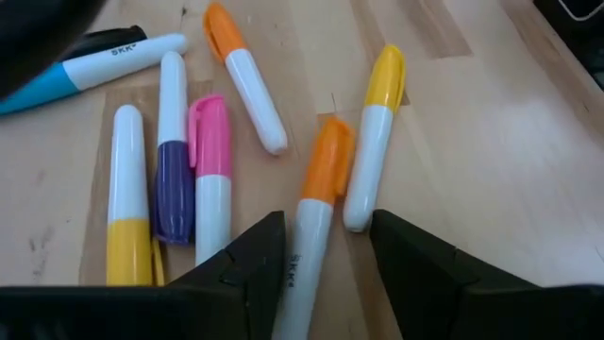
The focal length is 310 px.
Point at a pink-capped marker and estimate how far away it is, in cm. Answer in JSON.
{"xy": [209, 114], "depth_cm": 10.4}
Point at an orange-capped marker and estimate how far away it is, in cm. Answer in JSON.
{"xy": [334, 144], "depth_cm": 9.9}
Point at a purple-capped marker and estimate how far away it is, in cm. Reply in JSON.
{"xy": [175, 178], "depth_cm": 9.4}
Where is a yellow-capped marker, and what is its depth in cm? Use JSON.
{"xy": [387, 83], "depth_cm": 10.9}
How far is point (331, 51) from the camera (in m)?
0.129
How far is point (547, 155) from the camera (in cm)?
11.0
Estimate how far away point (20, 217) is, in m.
0.094
